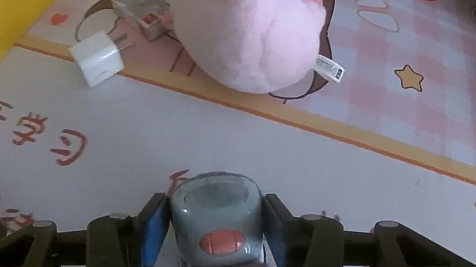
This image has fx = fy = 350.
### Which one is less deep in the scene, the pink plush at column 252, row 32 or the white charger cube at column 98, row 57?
the pink plush

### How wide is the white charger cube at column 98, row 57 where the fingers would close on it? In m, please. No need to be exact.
0.03 metres

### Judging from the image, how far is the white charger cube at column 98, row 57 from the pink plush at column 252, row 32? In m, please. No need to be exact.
0.11 metres

